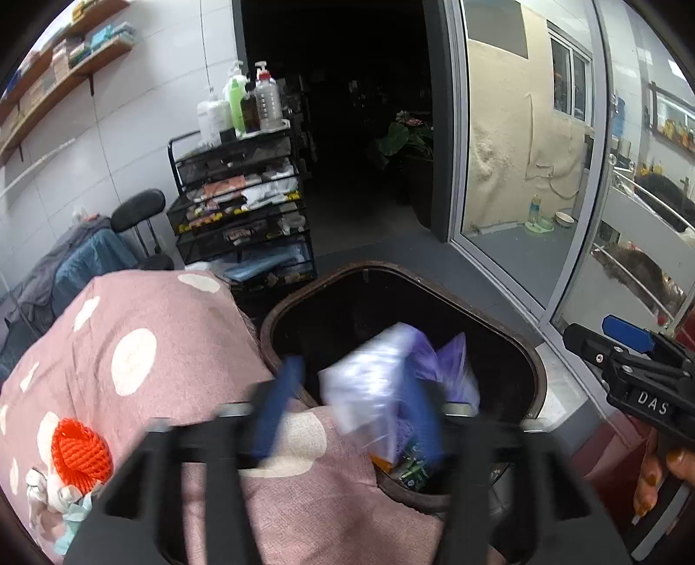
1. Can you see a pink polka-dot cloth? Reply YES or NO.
YES.
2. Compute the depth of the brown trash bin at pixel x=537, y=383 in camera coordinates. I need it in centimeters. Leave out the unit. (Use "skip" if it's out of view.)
20.1
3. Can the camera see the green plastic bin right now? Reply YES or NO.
NO.
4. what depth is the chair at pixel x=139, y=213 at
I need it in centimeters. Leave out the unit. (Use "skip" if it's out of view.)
86.6
